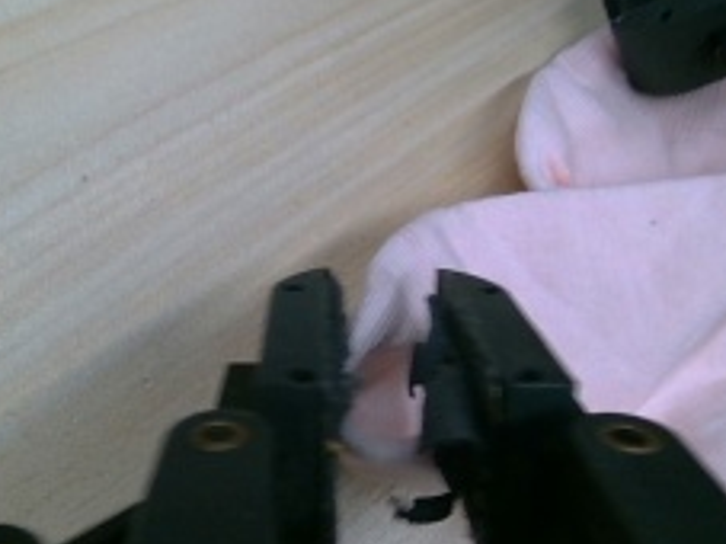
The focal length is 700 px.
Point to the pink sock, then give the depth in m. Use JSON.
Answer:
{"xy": [638, 260], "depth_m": 0.131}

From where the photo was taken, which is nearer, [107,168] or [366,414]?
[366,414]

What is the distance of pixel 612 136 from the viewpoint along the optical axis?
165 mm

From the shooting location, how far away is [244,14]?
0.15 m

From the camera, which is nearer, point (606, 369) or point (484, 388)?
point (484, 388)

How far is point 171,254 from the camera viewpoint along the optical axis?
125 mm

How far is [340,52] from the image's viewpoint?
0.504ft

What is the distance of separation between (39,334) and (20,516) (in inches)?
1.14

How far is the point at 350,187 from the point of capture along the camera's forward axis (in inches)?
5.62

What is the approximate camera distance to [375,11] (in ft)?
0.53

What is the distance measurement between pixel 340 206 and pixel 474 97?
46 mm

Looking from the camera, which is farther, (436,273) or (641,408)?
(641,408)

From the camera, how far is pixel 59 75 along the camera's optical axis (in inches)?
5.07

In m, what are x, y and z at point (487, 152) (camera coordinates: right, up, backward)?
(0.028, 0.027, -0.159)

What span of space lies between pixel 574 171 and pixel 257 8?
0.08 metres

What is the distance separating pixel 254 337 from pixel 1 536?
6.7 centimetres

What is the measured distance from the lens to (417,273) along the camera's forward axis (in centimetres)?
11.2

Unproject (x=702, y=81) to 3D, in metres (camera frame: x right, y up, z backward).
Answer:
(0.076, 0.043, -0.162)
